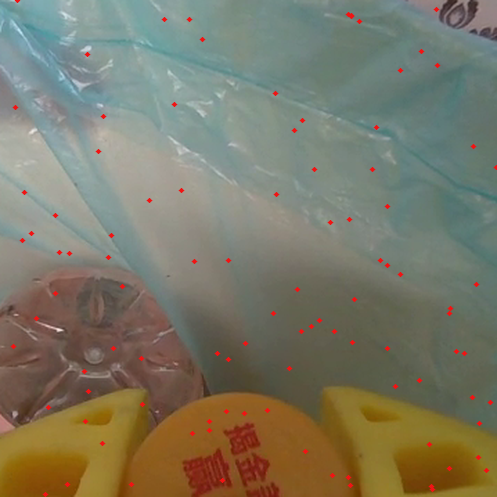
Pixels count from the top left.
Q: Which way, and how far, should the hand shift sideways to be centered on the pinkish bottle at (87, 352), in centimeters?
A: 3.4cm to the left to line up with the pinkish bottle at (87, 352).
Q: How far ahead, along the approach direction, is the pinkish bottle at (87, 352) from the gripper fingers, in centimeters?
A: 3.6cm ahead.
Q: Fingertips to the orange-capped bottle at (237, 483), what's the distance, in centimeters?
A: Around 3.3cm to the orange-capped bottle at (237, 483).
